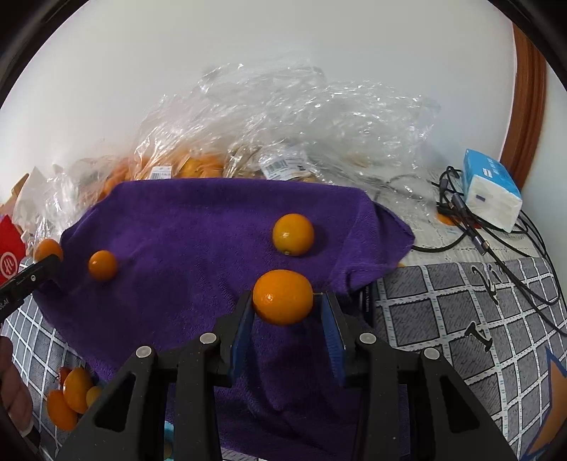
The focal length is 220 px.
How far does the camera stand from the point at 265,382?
11.2 cm

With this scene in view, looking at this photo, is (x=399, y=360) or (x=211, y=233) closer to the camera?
(x=399, y=360)

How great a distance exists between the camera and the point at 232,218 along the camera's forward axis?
21.5cm

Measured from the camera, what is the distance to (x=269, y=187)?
205mm

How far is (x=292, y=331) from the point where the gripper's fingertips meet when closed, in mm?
23

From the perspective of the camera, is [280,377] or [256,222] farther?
[256,222]

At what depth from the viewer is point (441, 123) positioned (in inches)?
10.39

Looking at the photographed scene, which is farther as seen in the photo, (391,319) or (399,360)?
(391,319)

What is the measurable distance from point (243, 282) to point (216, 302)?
0.027 meters

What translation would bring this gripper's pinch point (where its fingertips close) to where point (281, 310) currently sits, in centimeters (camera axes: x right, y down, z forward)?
(-0.4, -0.2, -2.6)

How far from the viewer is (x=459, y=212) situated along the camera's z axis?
0.675 feet

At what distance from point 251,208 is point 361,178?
0.434 ft

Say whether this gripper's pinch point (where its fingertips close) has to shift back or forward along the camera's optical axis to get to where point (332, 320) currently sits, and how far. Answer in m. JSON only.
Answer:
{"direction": "back", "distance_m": 0.038}

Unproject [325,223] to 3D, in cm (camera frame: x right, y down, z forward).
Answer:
(3.3, -1.6, 19.3)

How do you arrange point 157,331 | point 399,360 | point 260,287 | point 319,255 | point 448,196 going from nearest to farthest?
point 399,360, point 260,287, point 157,331, point 319,255, point 448,196

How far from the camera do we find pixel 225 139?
0.899 feet

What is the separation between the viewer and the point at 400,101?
0.606ft

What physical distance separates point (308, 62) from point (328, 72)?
3.3 cm

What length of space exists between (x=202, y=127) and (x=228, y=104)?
0.051 meters

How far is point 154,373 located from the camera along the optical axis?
2.21 inches

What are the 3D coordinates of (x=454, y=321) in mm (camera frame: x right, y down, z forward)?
(128, 61, 123)

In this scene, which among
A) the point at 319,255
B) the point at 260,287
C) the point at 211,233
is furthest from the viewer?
the point at 211,233

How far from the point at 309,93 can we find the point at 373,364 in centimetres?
29.1

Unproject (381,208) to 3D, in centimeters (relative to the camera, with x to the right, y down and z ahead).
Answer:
(8.9, -3.1, 19.3)

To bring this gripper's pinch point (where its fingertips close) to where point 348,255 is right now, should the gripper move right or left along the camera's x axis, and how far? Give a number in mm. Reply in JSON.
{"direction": "right", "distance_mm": 41}

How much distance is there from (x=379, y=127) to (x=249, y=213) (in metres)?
0.190

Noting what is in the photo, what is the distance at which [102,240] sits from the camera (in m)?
0.201
